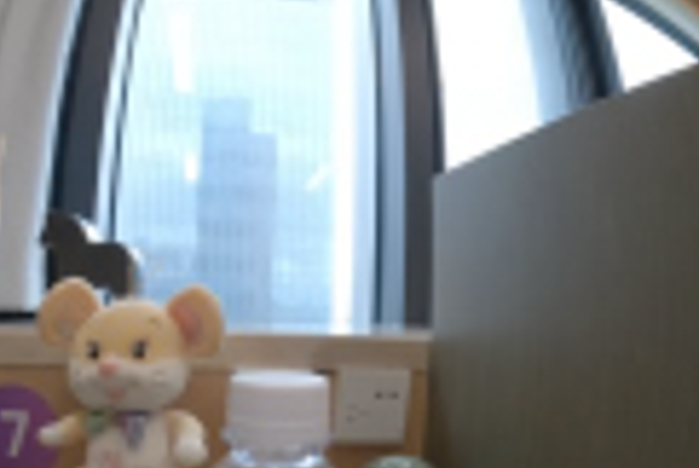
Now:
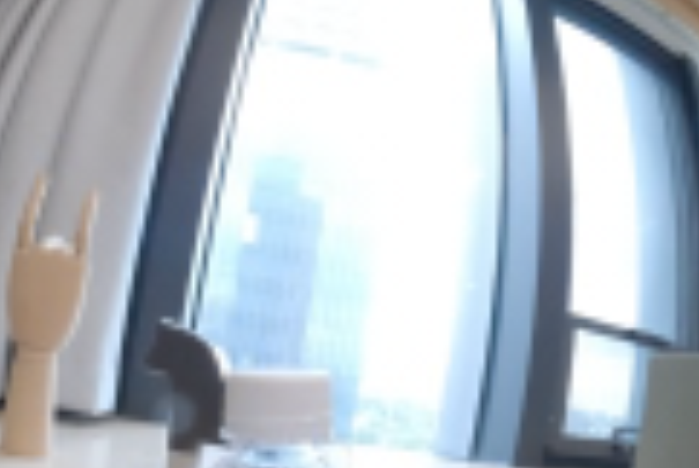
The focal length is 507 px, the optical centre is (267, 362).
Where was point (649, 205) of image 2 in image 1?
[538, 88]
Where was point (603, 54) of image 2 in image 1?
out of view
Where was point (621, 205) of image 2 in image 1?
[504, 89]
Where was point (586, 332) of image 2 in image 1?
hidden
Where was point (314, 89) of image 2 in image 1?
[196, 27]
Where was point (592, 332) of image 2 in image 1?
hidden
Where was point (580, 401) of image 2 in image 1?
hidden
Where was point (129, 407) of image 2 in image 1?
hidden
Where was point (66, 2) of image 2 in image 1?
out of view
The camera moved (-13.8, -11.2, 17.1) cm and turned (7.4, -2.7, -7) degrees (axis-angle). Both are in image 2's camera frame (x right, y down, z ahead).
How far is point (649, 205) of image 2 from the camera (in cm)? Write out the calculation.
In image 1: (538, 88)
Lens distortion: too large to triangulate
Depth by eye ≈ 110.4 cm
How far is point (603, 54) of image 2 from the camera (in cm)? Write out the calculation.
In image 1: out of view, so can't triangulate
Depth by eye ≈ 107.9 cm
